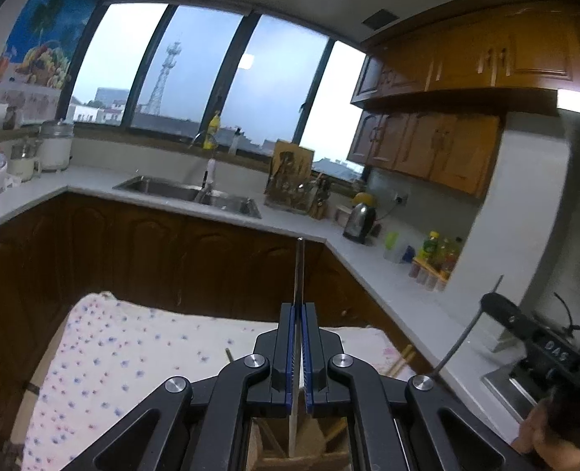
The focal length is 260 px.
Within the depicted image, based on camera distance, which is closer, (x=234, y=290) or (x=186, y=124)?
(x=234, y=290)

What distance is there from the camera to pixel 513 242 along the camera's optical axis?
2.144ft

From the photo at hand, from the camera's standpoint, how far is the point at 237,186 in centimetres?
168.1

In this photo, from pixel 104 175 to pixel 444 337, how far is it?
1833mm

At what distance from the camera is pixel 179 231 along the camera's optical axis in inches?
45.18

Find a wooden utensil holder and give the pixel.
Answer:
[294, 455]

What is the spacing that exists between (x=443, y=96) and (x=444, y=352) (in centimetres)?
108.7

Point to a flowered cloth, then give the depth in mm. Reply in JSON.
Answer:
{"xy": [127, 355], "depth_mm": 355}

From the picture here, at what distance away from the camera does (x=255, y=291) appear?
1.368 meters

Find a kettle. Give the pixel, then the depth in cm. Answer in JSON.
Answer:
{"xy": [358, 220], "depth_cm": 143.1}

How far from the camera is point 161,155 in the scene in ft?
4.893

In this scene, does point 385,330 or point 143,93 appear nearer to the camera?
point 385,330

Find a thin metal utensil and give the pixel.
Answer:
(297, 276)

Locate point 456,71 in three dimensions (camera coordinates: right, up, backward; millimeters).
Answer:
(725, 741, -789)

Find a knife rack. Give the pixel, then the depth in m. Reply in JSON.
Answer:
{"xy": [290, 177], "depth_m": 1.587}

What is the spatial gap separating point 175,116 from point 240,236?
108.8 centimetres

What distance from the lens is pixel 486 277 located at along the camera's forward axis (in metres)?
0.745

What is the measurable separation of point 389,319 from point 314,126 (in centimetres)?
155.7

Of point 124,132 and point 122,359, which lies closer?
point 122,359

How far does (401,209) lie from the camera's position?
64.42 inches

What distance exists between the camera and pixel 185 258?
3.923 feet

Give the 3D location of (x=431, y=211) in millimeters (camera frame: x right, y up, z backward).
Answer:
(846, 147, -1371)

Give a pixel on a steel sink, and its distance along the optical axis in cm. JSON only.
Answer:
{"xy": [195, 193], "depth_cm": 146.7}
